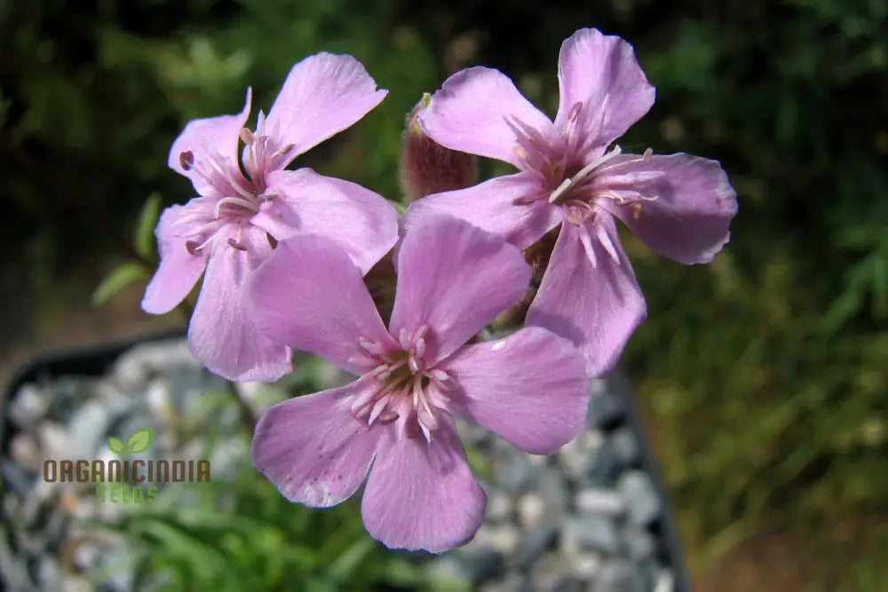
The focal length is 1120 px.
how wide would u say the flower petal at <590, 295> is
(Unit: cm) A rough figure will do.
1 cm.
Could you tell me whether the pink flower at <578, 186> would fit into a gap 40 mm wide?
Yes.
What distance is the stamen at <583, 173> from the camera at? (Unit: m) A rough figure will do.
0.09 m.
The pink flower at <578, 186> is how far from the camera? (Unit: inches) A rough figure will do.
4 in.
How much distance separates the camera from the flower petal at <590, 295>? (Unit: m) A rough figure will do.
0.09 m.
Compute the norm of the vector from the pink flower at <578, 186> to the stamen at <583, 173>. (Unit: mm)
3 mm.
